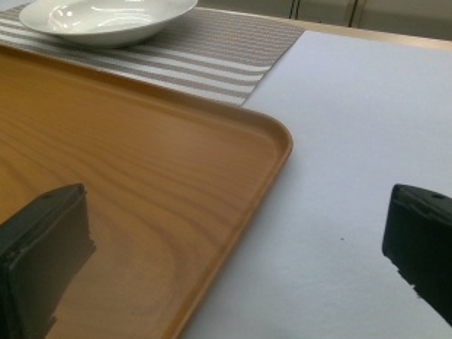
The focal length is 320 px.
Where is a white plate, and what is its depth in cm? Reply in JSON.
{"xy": [79, 19], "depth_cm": 41.7}
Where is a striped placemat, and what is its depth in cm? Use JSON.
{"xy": [214, 53], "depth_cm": 34.1}
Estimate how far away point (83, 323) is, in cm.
13.7
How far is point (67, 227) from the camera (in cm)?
7.7
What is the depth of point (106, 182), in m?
0.198
